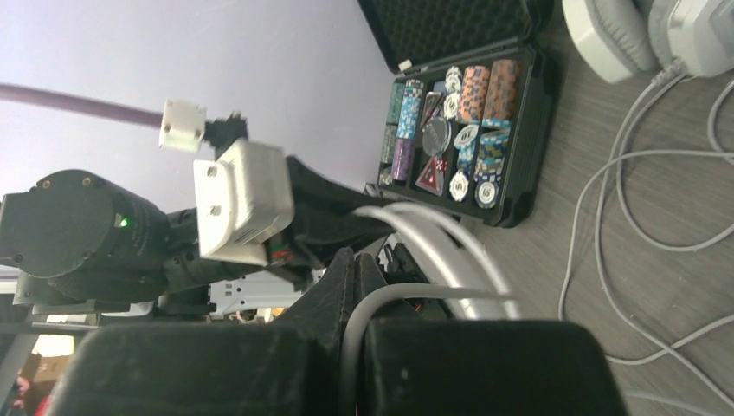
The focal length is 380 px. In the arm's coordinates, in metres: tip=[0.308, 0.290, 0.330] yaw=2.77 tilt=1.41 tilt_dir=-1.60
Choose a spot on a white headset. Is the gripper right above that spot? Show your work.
White headset: pixel (625, 45)
Spot straight below the gripper: (726, 293)
Offset right in the picture ≈ 0.016 m, ignoring height (the point only appears left of the landing spot because of the viewpoint)
Offset up in the picture ≈ 0.184 m
Picture right, in the arm's axes = (cos(yaw), sin(yaw)) = (cos(2.77), sin(2.77)) = (-0.932, 0.363)
Picture up, in the arm's axes = (-sin(yaw), cos(yaw)) = (-0.363, -0.932)
Move = offset right × picture right + offset up × picture up = 0.016 × (-0.932, 0.363) + 0.184 × (-0.363, -0.932) = (-0.082, -0.166) m
New position = tip + move = (0.308, 0.290) + (-0.082, -0.166) = (0.226, 0.124) m
Length of the move = √((-0.082)² + (-0.166)²) = 0.185 m
Lined up (within 0.02 m)? 0.185 ≥ 0.02, so no
